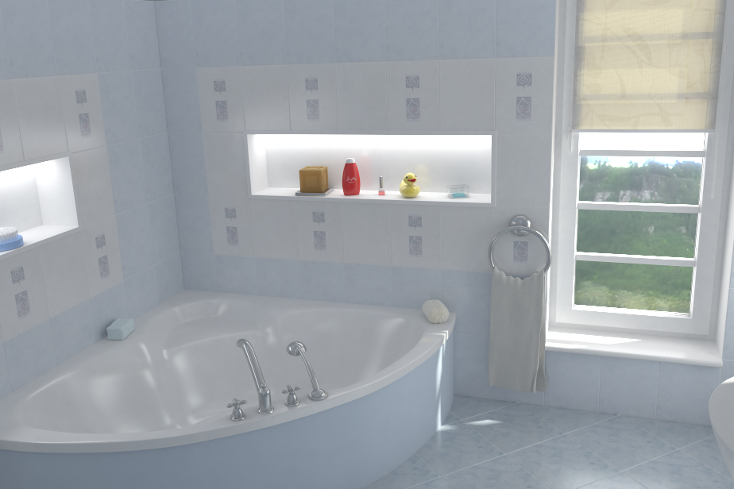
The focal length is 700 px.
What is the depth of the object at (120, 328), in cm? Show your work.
Opposite edges: (106, 329), (134, 329)
Physical size ≈ 13.2 cm
Size in pixels = 134 - 106 = 28 px
Depth = focal length * physical size / size in pixels = 700 * 13.2 / 28 = 330.0 cm
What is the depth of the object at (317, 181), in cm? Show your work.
Opposite edges: (299, 188), (331, 188)
Physical size ≈ 16.2 cm
Size in pixels = 331 - 299 = 32 px
Depth = focal length * physical size / size in pixels = 700 * 16.2 / 32 = 354.4 cm
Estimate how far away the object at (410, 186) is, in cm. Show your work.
Opposite edges: (409, 172), (409, 197)
Physical size ≈ 12.5 cm
Size in pixels = 197 - 172 = 25 px
Depth = focal length * physical size / size in pixels = 700 * 12.5 / 25 = 350.0 cm
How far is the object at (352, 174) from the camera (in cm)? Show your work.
Opposite edges: (351, 157), (351, 195)
Physical size ≈ 19.0 cm
Size in pixels = 195 - 157 = 38 px
Depth = focal length * physical size / size in pixels = 700 * 19.0 / 38 = 350.0 cm
